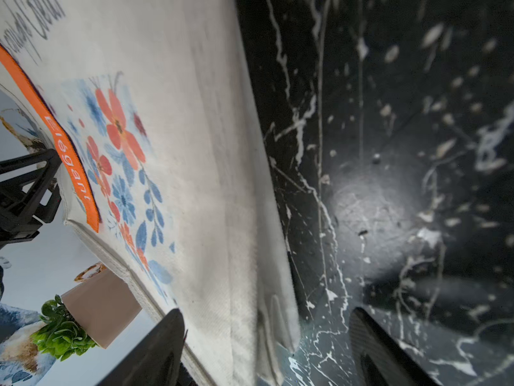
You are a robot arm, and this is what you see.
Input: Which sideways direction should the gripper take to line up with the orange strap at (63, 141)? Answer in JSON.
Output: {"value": "left"}
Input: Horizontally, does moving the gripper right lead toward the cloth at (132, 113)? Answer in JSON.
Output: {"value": false}
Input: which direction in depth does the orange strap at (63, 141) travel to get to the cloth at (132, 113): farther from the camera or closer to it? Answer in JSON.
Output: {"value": "closer"}
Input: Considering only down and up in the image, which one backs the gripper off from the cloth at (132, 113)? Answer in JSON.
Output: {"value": "down"}
